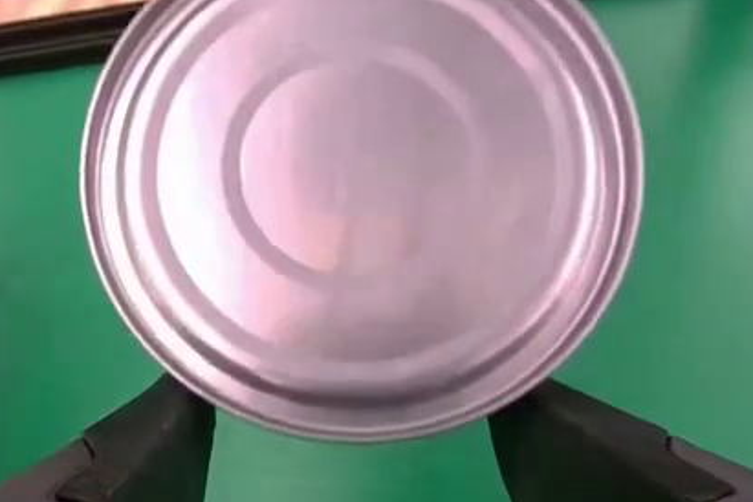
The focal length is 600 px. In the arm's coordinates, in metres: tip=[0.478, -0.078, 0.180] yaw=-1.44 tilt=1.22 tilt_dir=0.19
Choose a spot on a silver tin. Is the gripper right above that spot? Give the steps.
Silver tin: pixel (365, 156)
Where the gripper would land: (349, 391)
Gap right in the image ≈ 0.008 m
Gap up in the image ≈ 0.012 m
Image right, in the arm's axes = (cos(yaw), sin(yaw)) = (cos(-1.44), sin(-1.44)) = (0.130, -0.991)
Image up, in the arm's axes = (-sin(yaw), cos(yaw)) = (0.991, 0.130)
Move = gap right * image right + gap up * image up = 0.008 * (0.130, -0.991) + 0.012 * (0.991, 0.130) = (0.013, -0.006) m
New position = tip + move = (0.478, -0.078) + (0.013, -0.006) = (0.491, -0.084) m
Distance to move = sqrt(0.013^2 + (-0.006)^2) = 0.014 m
Lined up (within 0.02 m)? 0.014 < 0.02, so yes
